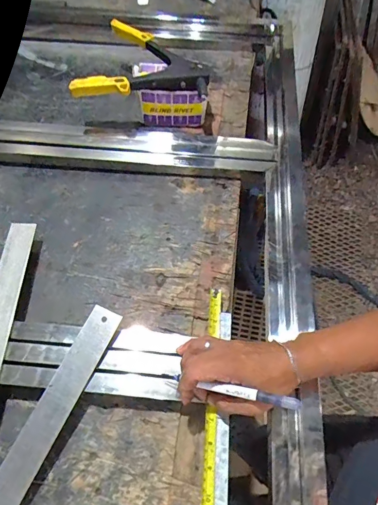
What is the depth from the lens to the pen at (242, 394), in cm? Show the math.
Edge pixels: (198, 383), (300, 405)
Actual size parallel to the image plane ~ 11.8 cm
Apparent size = sqrt((300 - 198)**2 + (405 - 383)**2) = 104 px
Focal length ~ 380 px
Depth = focal length * actual size / apparent size = 380 * 11.8 / 104 = 43.1 cm
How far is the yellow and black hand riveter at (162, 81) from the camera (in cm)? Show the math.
Edge pixels: (68, 83), (209, 82)
Actual size parallel to the image plane ~ 26.9 cm
Apparent size = sqrt((209 - 68)**2 + (83 - 82)**2) = 141 px
Depth = focal length * actual size / apparent size = 380 * 26.9 / 141 = 72.5 cm
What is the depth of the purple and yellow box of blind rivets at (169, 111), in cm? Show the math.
Edge pixels: (140, 107), (206, 108)
Actual size parallel to the image plane ~ 12.8 cm
Apparent size = sqrt((206 - 140)**2 + (108 - 107)**2) = 66 px
Depth = focal length * actual size / apparent size = 380 * 12.8 / 66 = 73.7 cm
